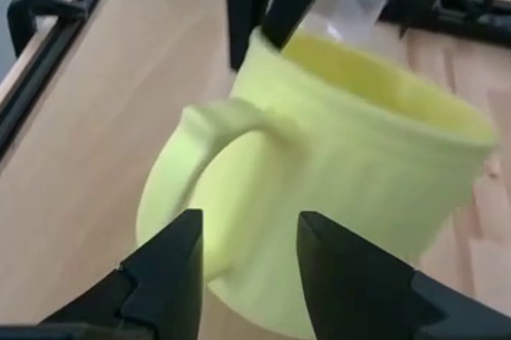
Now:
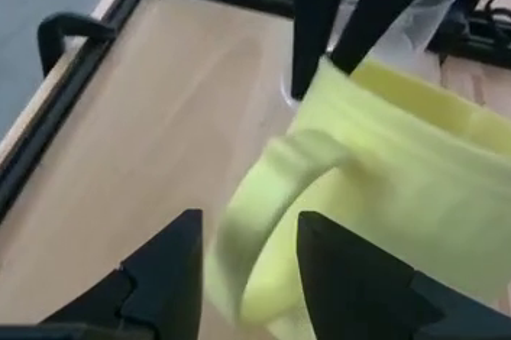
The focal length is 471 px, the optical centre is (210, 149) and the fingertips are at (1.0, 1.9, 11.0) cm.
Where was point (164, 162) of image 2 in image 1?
[124, 138]
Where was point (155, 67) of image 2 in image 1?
[118, 44]
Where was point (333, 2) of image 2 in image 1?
out of view
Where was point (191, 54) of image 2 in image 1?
[154, 31]
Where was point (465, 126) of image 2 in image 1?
[394, 94]
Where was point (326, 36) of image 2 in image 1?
[259, 11]
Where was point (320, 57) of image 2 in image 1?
[252, 31]
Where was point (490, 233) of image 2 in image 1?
[403, 191]
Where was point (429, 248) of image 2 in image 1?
[348, 206]
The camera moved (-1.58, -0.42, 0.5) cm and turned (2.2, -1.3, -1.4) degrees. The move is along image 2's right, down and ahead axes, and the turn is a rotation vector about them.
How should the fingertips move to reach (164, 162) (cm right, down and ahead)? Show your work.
Match in image 1: (124, 138)
Lens distortion: small
Corrected for the turn = (124, 138) rotated by (-2.2, 1.3, 1.4) degrees = (135, 154)
Disparity in x = 135 - 164 = -29 px
Pixels from centre = 135 - 210 = -75 px
Depth = (focal length * move right - pixels from centre * move ahead) / disparity = (471 * (-1.58) - (-75) * 0.5) / (-29) = (-744.18 - (-37.5)) / (-29) = -706.68 / (-29) = 24.4 cm
Right of the camera = (x - centre x) * depth / focal length = (164 - 210) * 24.4 / 471 = -2.4 cm
Down from the camera = (y - centre y) * depth / focal length = (162 - 149) * 24.4 / 471 = 0.7 cm
From the fingertips = (right, down, depth) - fingertips = (-2.4, 0.7, 24.4) - (1.0, 1.9, 11.0) = (-3.4, -1.2, 13.4) cm
Between the fingers? no
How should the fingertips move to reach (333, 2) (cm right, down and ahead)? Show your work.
Match in image 1: out of view, so can't triangulate
Depth ≈ 13.8 cm
Right of the camera = (x - centre x) * depth / focal length = (333 - 210) * 13.8 / 471 = 3.6 cm
Down from the camera = (y - centre y) * depth / focal length = (2 - 149) * 13.8 / 471 = -4.3 cm
From the fingertips = (right, down, depth) - fingertips = (3.6, -4.3, 13.8) - (1.0, 1.9, 11.0) = (2.6, -6.2, 2.8) cm
Between the fingers? no
